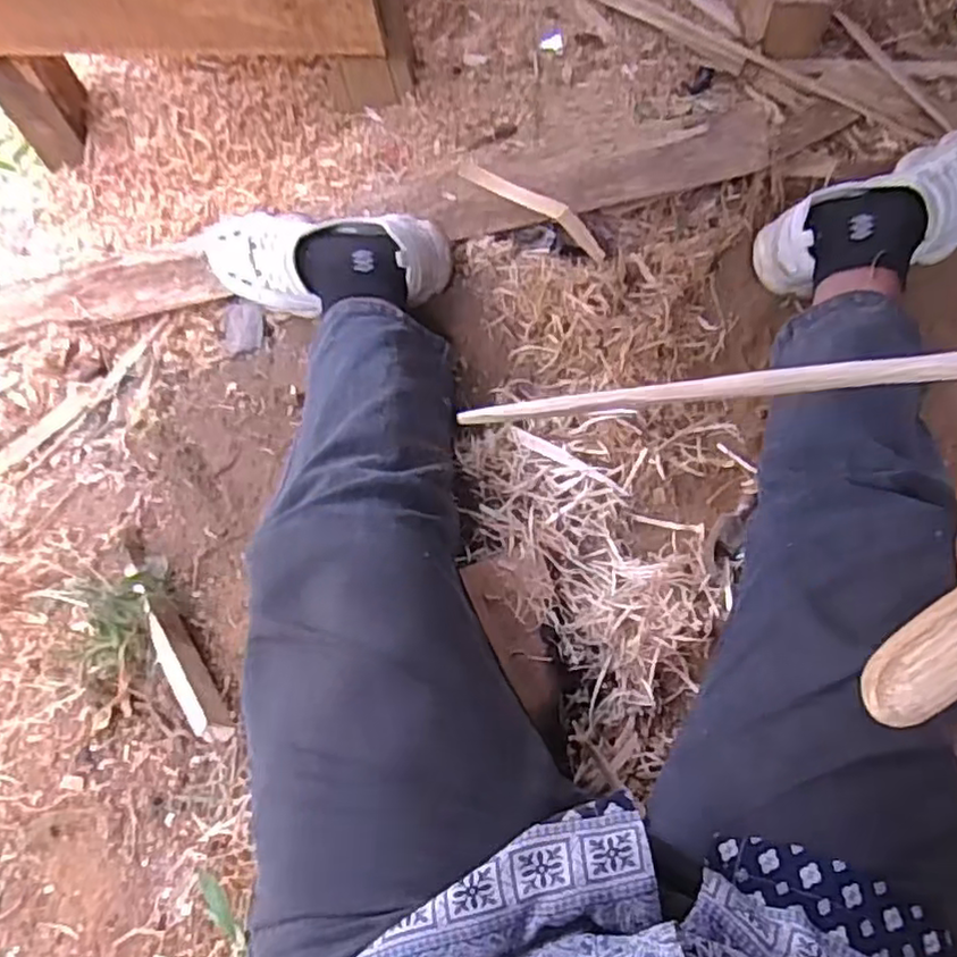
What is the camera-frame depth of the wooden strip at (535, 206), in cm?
87.0
